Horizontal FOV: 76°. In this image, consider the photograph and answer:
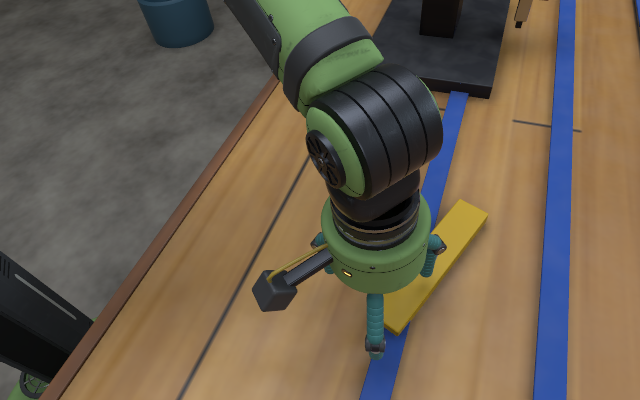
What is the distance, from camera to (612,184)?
1.734 ft

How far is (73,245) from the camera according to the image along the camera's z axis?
1624 millimetres

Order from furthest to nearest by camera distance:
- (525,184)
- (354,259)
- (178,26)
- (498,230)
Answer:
(178,26) > (525,184) > (498,230) > (354,259)

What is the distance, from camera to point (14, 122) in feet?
7.117

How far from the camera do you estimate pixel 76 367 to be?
0.441 meters

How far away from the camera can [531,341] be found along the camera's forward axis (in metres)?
0.418

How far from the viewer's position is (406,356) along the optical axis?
42.0cm

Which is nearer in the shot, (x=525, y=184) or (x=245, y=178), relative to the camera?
(x=525, y=184)

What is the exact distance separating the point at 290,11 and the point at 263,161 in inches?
15.51

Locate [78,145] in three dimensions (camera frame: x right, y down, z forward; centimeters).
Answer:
(-117.2, -26.4, 200.3)

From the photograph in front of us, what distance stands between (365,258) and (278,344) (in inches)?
8.01

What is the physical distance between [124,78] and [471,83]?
2.215 metres

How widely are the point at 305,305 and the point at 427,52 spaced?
19.08 inches

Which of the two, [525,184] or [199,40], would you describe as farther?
[199,40]

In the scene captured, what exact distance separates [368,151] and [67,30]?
3.265m

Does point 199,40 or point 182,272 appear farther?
point 199,40

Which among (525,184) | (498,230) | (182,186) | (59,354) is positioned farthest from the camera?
(182,186)

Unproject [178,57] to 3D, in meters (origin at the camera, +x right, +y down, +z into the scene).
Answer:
(-0.829, -0.834, 2.417)

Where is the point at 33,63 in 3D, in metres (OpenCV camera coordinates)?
(-1.756, -0.837, 2.531)

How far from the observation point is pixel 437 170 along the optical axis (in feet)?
1.842

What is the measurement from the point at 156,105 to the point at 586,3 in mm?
1921

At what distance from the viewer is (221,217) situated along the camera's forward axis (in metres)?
0.555

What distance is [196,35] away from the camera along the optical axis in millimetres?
2461
